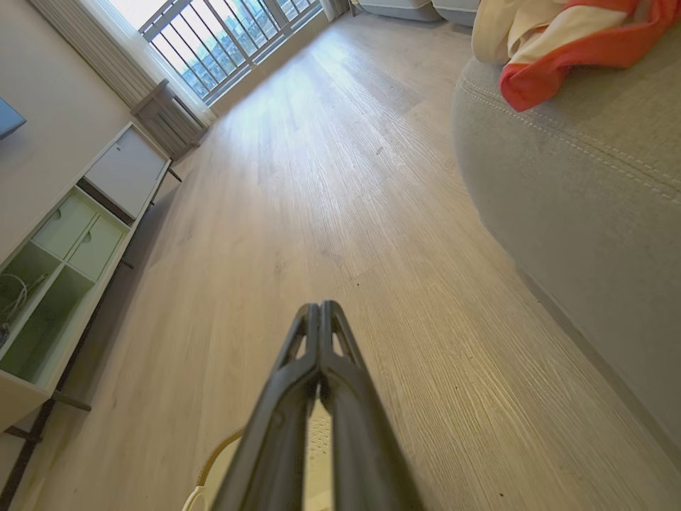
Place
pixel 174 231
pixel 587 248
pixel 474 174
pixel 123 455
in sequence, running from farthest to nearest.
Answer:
pixel 174 231
pixel 123 455
pixel 474 174
pixel 587 248

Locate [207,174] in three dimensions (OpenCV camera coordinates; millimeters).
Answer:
(-884, -533, 2284)

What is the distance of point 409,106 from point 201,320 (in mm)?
1008

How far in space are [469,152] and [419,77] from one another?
1108mm

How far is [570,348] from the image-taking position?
0.489 meters

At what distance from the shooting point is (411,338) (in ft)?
2.103

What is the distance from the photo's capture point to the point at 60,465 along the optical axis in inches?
41.47

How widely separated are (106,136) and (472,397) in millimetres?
3182

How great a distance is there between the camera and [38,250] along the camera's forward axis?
1247 mm

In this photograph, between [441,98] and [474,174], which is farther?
[441,98]

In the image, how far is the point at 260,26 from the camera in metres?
3.395

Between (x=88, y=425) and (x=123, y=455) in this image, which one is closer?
(x=123, y=455)

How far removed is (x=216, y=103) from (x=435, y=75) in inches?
112.64

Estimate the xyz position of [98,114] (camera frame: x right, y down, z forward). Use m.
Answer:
(-1.999, -1.168, 2.749)

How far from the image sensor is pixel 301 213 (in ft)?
3.865

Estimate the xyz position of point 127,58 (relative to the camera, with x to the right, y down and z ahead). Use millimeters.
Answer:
(-1896, -1757, 2965)

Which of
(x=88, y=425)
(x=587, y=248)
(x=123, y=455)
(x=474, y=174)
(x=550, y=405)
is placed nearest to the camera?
(x=587, y=248)

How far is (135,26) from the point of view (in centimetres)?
316.2

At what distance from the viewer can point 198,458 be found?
0.744 meters

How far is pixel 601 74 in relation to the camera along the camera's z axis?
0.788 feet

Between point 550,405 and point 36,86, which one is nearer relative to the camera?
point 550,405

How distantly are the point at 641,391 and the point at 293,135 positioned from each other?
1.715 metres

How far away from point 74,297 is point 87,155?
1.438 meters
